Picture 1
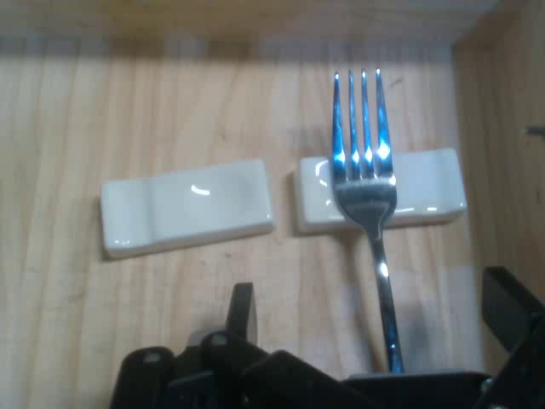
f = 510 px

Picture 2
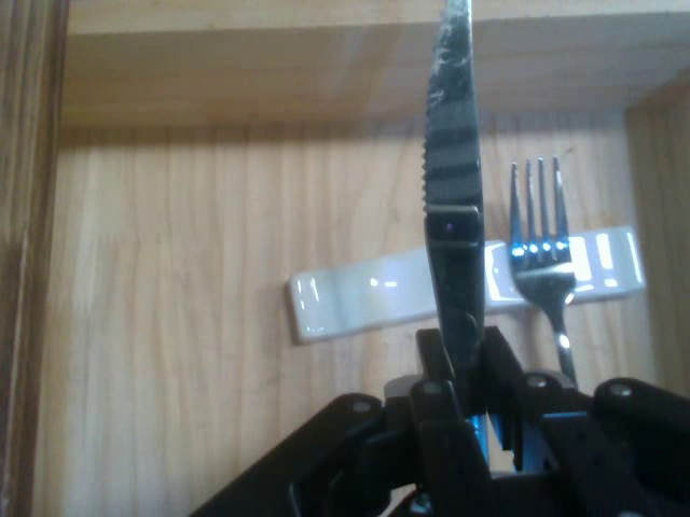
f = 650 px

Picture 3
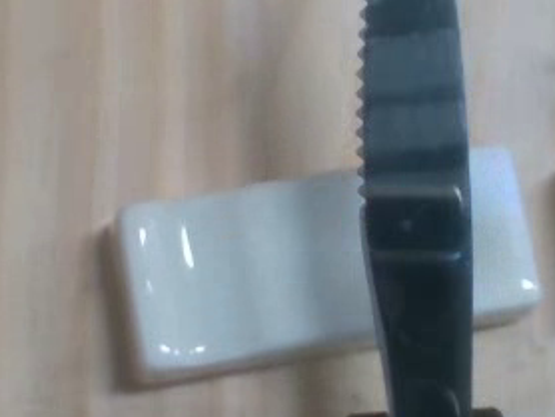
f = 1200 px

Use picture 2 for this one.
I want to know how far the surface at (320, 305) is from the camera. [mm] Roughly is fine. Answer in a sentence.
That's 304 millimetres.
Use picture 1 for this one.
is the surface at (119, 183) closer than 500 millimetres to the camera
yes
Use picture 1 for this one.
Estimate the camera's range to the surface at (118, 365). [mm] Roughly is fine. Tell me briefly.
Depth: 224 millimetres.
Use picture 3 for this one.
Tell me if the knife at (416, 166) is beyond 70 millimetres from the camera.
yes
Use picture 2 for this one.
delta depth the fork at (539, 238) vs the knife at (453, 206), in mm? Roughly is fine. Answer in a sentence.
It's 140 millimetres deeper.
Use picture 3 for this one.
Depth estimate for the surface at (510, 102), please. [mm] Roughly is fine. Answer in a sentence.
The depth is 246 millimetres.
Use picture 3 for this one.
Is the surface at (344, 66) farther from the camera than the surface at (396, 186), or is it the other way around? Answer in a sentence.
The surface at (344, 66) is deeper.
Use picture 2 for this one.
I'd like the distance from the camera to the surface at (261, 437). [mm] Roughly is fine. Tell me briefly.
Roughly 307 millimetres from the viewpoint.
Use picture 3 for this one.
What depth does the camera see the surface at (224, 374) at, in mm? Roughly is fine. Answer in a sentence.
It's 227 millimetres away.
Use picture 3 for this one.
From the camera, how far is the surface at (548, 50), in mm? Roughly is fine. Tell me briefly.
Maybe 250 millimetres.
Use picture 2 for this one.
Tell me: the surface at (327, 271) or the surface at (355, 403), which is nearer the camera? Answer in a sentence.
The surface at (355, 403) is nearer.
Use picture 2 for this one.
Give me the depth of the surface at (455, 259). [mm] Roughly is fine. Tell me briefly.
164 millimetres or so.
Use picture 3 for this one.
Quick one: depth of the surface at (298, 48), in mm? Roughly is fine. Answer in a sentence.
The surface at (298, 48) sits about 246 millimetres away.
